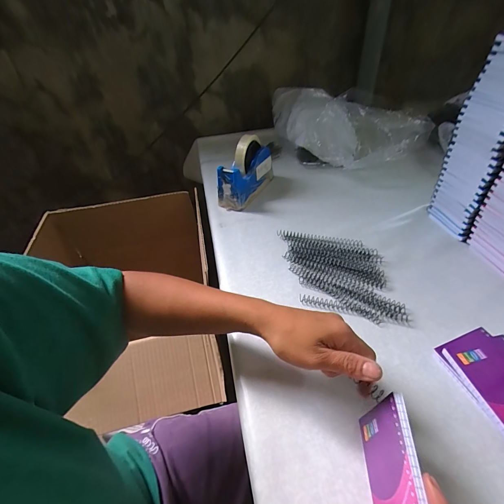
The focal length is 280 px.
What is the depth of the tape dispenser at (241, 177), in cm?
61.2
